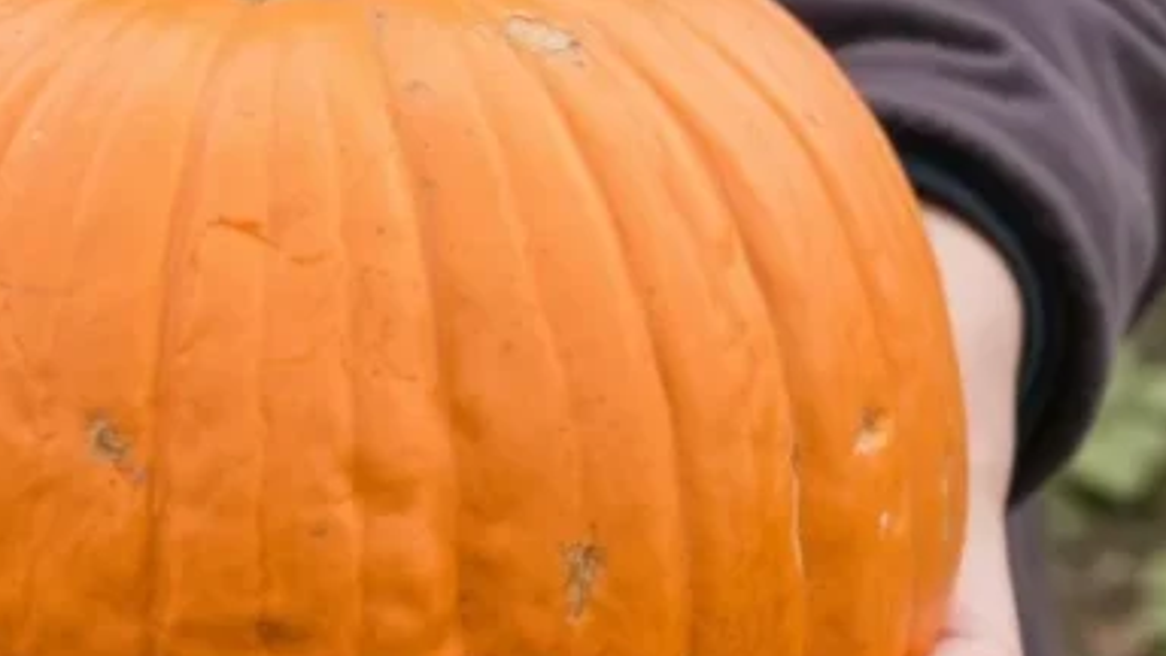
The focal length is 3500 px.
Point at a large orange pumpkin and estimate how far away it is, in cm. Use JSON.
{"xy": [317, 417], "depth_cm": 53.5}
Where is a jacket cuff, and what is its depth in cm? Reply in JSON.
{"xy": [1039, 280], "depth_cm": 64.1}
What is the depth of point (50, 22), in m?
0.572
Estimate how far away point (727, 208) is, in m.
0.559
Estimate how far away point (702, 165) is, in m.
0.559
